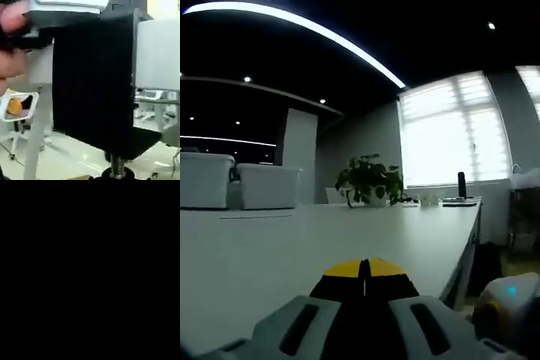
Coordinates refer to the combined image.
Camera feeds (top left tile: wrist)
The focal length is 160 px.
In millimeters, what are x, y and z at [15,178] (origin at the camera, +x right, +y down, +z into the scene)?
(-603, 641, 1026)

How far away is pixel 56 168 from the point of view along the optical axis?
49.52 inches

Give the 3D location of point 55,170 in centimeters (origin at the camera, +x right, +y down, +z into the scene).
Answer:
(-30.9, 65.3, 121.5)

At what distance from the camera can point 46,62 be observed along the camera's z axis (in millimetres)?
105

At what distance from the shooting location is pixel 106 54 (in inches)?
2.42

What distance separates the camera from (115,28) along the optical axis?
58 mm

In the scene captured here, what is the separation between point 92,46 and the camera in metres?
0.07

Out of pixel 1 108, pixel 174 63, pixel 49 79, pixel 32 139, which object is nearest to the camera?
pixel 174 63

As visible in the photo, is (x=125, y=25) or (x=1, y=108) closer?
(x=125, y=25)

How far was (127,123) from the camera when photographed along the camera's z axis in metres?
0.06

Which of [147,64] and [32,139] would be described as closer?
[147,64]

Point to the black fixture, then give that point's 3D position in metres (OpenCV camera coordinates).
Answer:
(93, 86), at (0.001, -0.001, 0.067)

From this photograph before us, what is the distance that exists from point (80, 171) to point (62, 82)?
132.5cm

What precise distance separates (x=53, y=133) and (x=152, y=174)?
1427 mm

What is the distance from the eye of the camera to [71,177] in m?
1.13

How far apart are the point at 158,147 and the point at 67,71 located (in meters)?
1.79

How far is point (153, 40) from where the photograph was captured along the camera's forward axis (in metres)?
0.05

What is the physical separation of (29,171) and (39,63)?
2.373 feet
